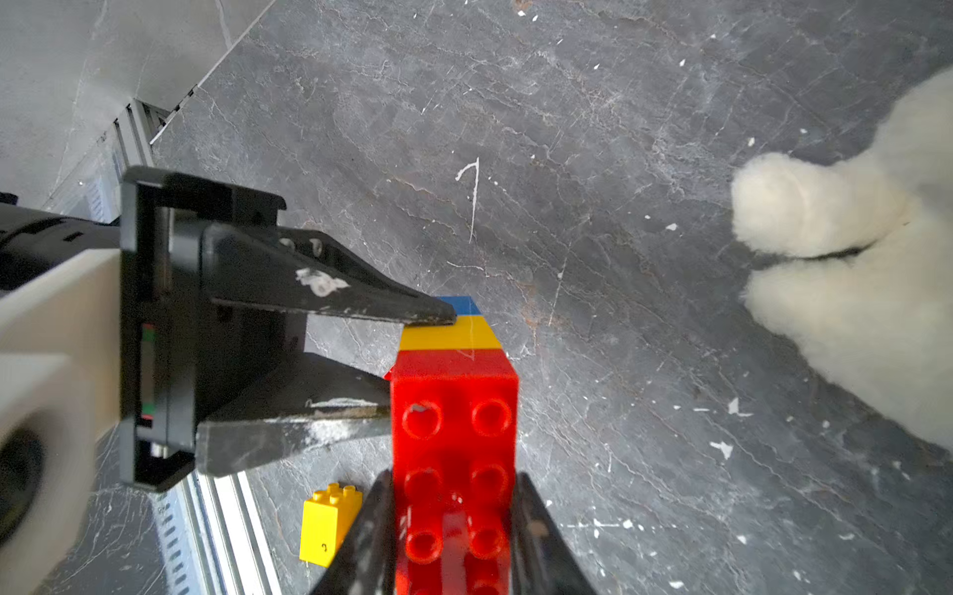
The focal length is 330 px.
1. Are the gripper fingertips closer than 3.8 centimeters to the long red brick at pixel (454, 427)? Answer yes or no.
Yes
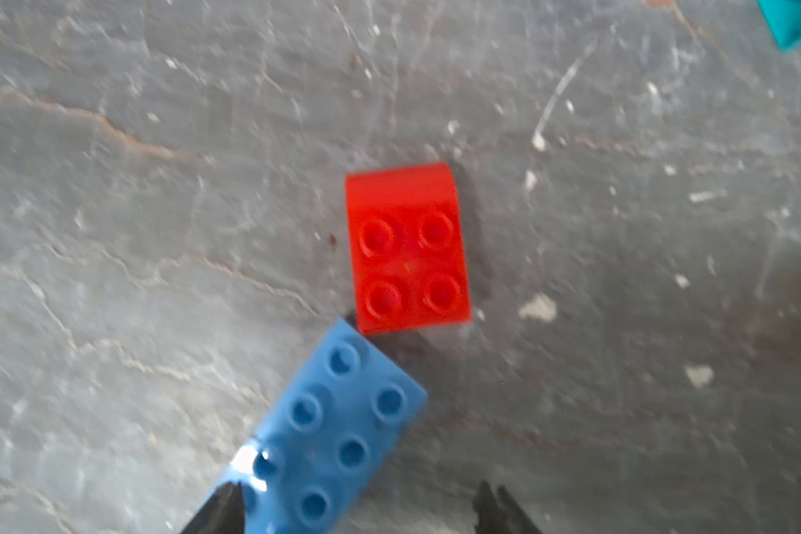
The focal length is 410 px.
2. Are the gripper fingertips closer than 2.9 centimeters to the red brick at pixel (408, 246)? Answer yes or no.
No
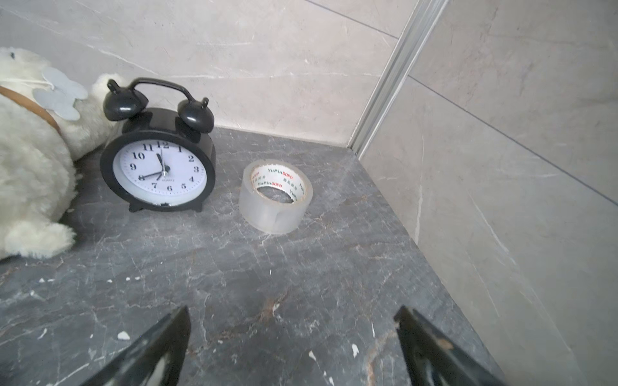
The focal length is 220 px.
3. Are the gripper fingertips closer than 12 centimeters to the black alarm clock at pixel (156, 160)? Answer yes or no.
No
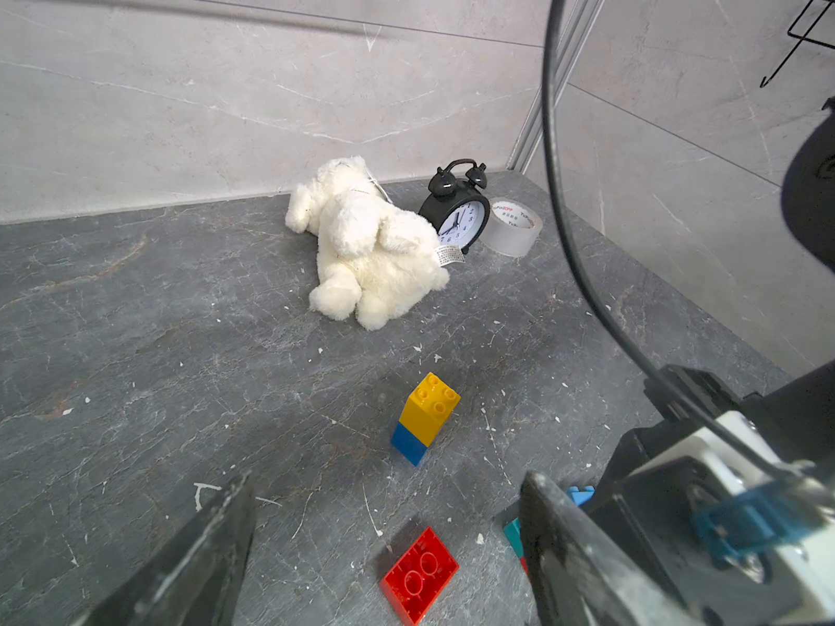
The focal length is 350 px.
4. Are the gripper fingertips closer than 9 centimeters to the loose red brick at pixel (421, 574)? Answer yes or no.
No
